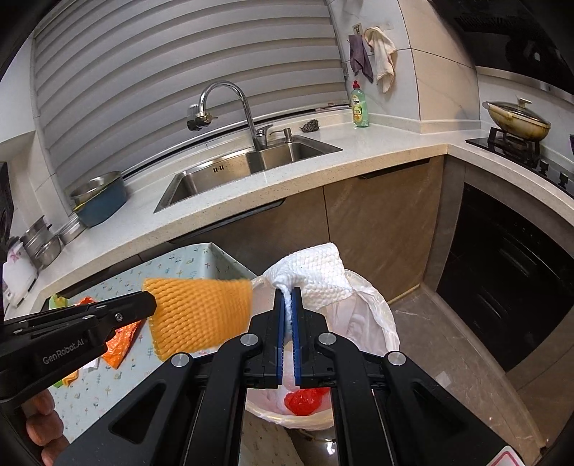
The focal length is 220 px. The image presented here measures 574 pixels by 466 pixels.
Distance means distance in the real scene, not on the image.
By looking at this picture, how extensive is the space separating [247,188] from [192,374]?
0.463 meters

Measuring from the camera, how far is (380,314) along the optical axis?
10.79 inches

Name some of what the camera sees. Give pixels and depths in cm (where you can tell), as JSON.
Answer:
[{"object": "foam net", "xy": [201, 315]}, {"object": "red plastic scrap", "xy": [303, 398]}, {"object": "bin", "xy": [380, 315], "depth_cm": 27.2}, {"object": "white paper towel", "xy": [318, 274], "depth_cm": 15.5}]

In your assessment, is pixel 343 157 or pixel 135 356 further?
pixel 343 157

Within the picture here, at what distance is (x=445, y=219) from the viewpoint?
0.734 m

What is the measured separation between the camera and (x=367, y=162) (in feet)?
1.716

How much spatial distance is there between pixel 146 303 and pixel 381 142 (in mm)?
736

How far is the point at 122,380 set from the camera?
21.5 centimetres

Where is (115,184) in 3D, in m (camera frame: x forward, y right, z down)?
(0.675, -0.698, -0.230)

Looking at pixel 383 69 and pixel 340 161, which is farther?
pixel 383 69

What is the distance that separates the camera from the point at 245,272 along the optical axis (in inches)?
21.28

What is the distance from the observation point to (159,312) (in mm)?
145

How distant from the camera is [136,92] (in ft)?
2.162

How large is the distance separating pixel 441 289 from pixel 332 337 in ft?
3.565

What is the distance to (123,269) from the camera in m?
0.467

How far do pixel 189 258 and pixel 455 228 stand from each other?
90.5cm

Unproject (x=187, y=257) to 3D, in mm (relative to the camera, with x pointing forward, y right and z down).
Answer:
(440, -215, 34)

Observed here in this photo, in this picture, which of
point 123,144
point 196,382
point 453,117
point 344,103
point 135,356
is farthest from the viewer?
point 344,103
